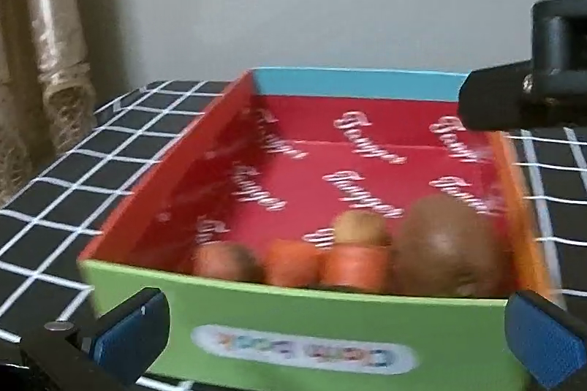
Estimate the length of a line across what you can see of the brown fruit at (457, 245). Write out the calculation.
Actual span ≈ 4.7 cm
Endpoints: (392, 245), (501, 245)
Span in the image = 501 - 392 = 109 px
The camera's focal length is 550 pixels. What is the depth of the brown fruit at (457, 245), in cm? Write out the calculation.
Depth = focal length * actual span / span in the image = 550 * 4.7 / 109 = 23.7 cm
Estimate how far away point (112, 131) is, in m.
0.443
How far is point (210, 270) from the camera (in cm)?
22.9
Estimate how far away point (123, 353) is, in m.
0.101
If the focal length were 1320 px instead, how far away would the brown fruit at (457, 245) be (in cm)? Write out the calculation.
Depth = focal length * actual span / span in the image = 1320 * 4.7 / 109 = 56.9 cm
